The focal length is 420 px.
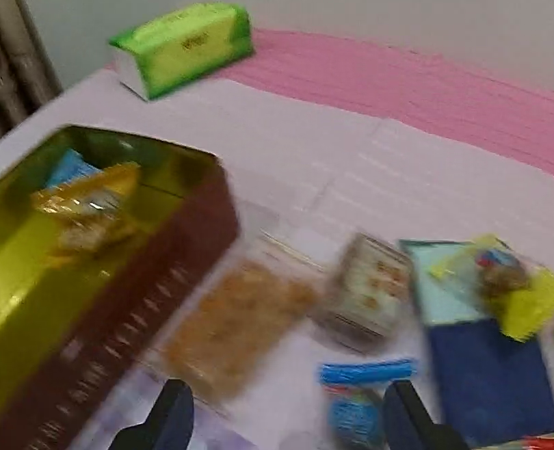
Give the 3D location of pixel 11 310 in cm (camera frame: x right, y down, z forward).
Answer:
(-17.6, 5.1, 23.5)

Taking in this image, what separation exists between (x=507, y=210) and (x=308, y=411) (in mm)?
169

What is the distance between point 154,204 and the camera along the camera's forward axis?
27.6 cm

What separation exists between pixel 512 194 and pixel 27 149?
17.80 inches

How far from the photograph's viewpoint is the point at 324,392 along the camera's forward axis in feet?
0.56

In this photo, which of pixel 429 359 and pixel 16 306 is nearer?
pixel 429 359

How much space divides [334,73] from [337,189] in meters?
0.17

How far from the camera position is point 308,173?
0.28m

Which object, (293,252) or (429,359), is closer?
(429,359)

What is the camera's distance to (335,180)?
0.881ft

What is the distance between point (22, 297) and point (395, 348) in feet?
0.77

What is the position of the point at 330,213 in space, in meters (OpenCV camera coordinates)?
(0.031, -0.007, 0.248)

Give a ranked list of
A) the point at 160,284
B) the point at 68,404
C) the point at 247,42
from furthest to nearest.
the point at 247,42 → the point at 160,284 → the point at 68,404

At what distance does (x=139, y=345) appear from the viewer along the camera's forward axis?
19.4cm

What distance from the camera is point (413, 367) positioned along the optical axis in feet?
0.54

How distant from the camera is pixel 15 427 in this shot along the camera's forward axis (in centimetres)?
13.5

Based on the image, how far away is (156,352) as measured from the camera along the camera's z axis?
19.8cm

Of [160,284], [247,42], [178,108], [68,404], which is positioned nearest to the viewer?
[68,404]

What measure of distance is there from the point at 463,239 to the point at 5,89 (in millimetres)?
1044

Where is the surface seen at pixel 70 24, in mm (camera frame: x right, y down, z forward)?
(-436, -442, 752)

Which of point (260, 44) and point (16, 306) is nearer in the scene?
point (16, 306)

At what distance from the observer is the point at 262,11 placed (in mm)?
491

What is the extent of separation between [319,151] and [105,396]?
0.21 m
